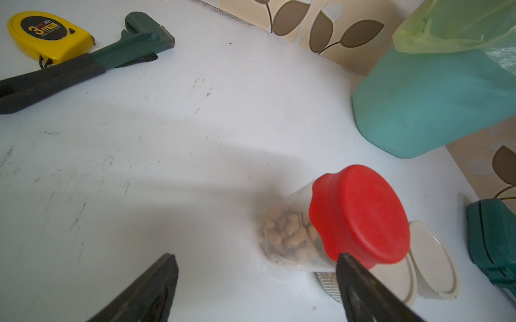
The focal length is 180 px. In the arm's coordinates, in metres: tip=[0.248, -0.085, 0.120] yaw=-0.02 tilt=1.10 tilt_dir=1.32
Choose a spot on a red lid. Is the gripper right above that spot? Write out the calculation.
Red lid: pixel (359, 214)
Going straight down, the gripper lands at: (211, 273)
Error right in the image ≈ 0.064 m
Error up in the image ≈ 0.026 m
Image right, in the arm's axes = (cos(yaw), sin(yaw)) = (cos(-0.02), sin(-0.02)) = (1.000, -0.020)
Image up, in the arm's axes = (-sin(yaw), cos(yaw)) = (0.020, 1.000)
Move = error right × image right + error up × image up = 0.064 × (1.000, -0.020) + 0.026 × (0.020, 1.000) = (0.065, 0.025) m
Goal = tip + move = (0.248, -0.085) + (0.065, 0.025) = (0.313, -0.060) m
Length of the move = √(0.065² + 0.025²) = 0.070 m
Lined up (within 0.02 m)? 0.070 ≥ 0.02, so no
